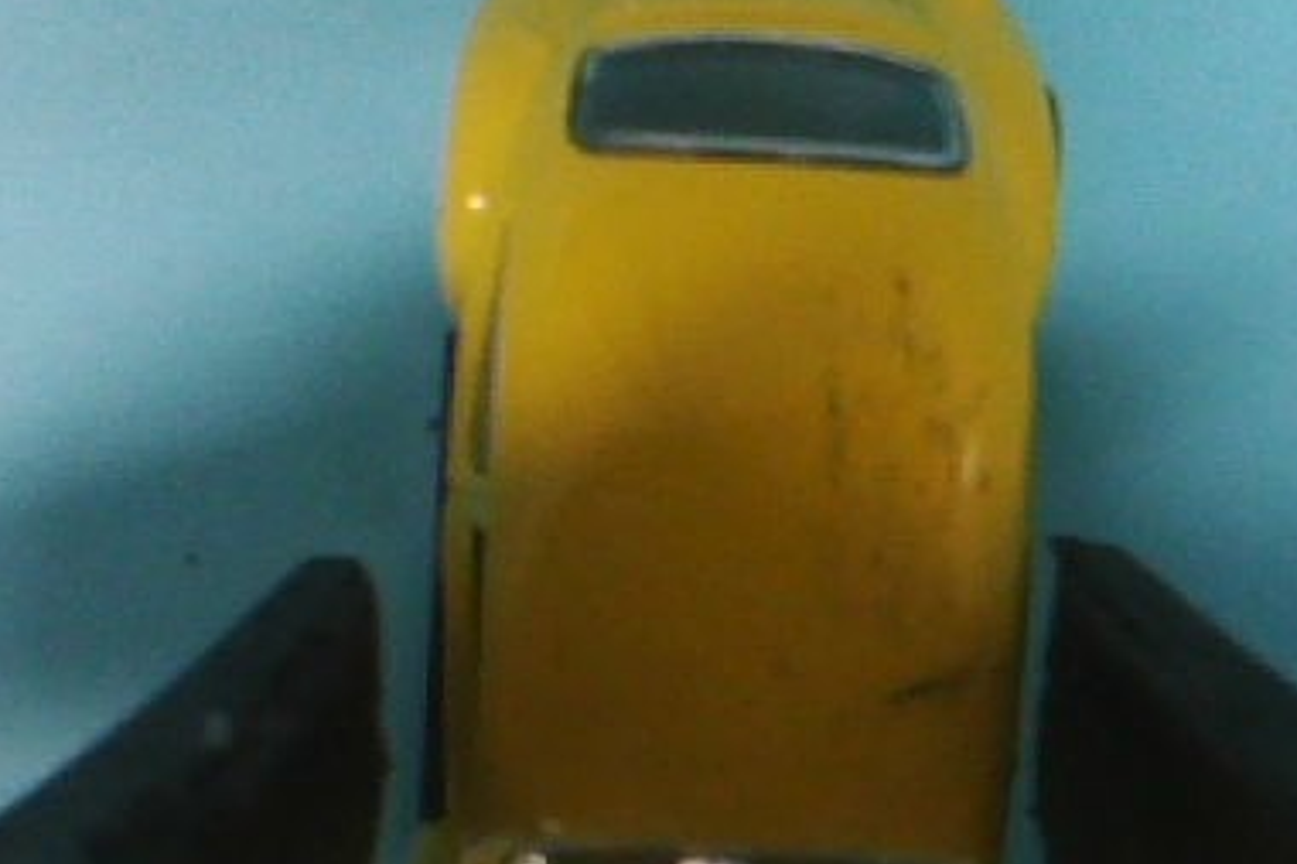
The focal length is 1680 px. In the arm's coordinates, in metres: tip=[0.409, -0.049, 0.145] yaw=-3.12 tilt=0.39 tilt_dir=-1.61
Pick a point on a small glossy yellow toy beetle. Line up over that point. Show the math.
Small glossy yellow toy beetle: pixel (752, 158)
Going straight down, the gripper lands at: (692, 755)
Error right in the image: about 0.002 m
Error up in the image: about 0.040 m
Image right, in the arm's axes = (cos(yaw), sin(yaw)) = (cos(-3.12), sin(-3.12)) = (-1.000, -0.022)
Image up, in the arm's axes = (-sin(yaw), cos(yaw)) = (0.022, -1.000)
Move = error right * image right + error up * image up = 0.002 * (-1.000, -0.022) + 0.040 * (0.022, -1.000) = (-0.001, -0.040) m
New position = tip + move = (0.409, -0.049) + (-0.001, -0.040) = (0.408, -0.089) m
Distance to move = sqrt((-0.001)^2 + (-0.040)^2) = 0.040 m
Lined up before the move (within 0.02 m)? 0.040 >= 0.02, so no
